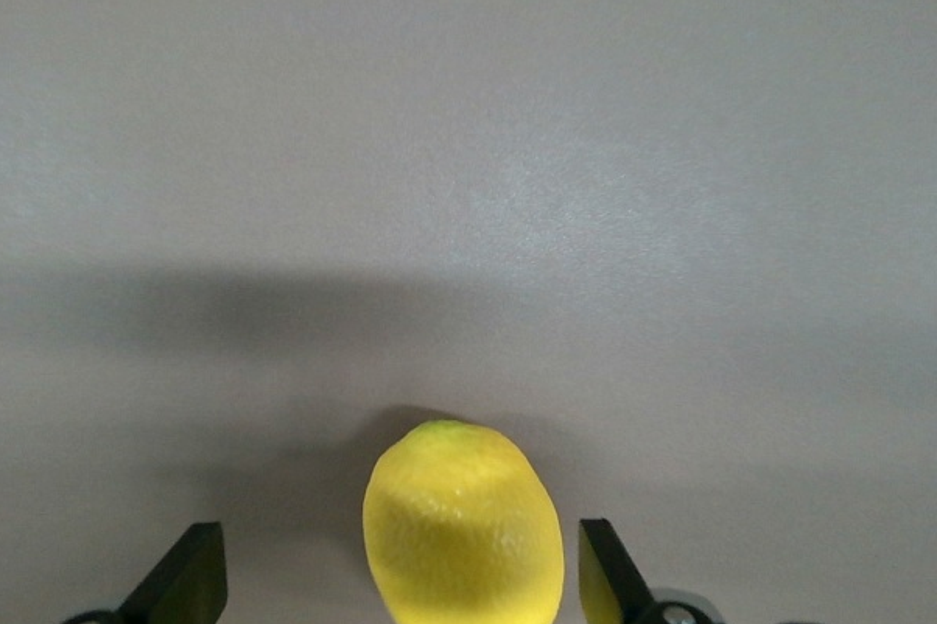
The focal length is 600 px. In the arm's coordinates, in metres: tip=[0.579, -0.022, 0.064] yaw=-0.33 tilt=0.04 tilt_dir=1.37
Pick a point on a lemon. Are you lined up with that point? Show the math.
Lemon: at (461, 525)
Where the gripper would land: (406, 508)
Gap right in the image ~ 0.016 m
Gap up in the image ~ -0.003 m
Image right, in the arm's axes = (cos(yaw), sin(yaw)) = (cos(-0.33), sin(-0.33)) = (0.946, -0.324)
Image up, in the arm's axes = (-sin(yaw), cos(yaw)) = (0.324, 0.946)
Move = gap right * image right + gap up * image up = 0.016 * (0.946, -0.324) + (-0.003) * (0.324, 0.946) = (0.014, -0.008) m
Goal = tip + move = (0.579, -0.022) + (0.014, -0.008) = (0.593, -0.030) m
Distance to move = sqrt(0.014**2 + (-0.008)**2) = 0.016 m
Lined up (within 0.02 m)? 0.016 < 0.02, so yes
